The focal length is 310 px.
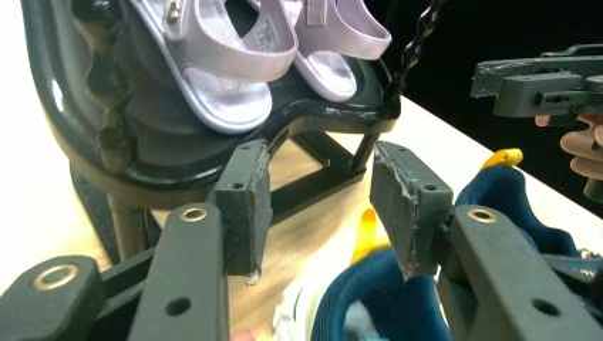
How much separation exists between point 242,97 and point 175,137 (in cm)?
4.8

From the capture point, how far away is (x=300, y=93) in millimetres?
233

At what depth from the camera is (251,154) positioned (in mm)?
97

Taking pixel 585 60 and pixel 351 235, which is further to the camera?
pixel 351 235

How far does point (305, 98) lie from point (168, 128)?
0.333ft

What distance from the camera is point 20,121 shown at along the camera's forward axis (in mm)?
297

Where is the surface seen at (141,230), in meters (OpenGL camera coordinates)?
(-0.093, -0.035, -0.178)

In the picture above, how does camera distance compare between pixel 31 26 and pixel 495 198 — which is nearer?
pixel 31 26

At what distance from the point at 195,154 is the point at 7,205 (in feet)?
0.586

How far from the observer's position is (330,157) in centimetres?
36.2

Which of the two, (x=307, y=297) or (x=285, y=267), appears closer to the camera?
(x=307, y=297)

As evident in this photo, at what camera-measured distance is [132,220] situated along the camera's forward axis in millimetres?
170

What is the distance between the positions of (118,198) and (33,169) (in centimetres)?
17.7

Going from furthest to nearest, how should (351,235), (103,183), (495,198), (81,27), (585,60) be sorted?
(351,235) → (495,198) → (585,60) → (103,183) → (81,27)

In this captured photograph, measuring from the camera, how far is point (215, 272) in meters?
0.057

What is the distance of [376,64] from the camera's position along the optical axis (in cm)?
31.4

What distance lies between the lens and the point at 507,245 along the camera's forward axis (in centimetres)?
6.2

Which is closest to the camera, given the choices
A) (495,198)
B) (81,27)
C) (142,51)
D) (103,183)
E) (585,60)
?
(81,27)

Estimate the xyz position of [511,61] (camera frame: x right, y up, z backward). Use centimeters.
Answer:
(14.9, 7.7, -21.7)

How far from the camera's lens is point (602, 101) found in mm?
177

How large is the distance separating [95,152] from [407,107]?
52.4 cm

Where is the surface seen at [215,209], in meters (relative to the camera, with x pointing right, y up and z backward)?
(-0.021, -0.010, -0.076)

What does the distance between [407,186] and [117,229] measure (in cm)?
16.3
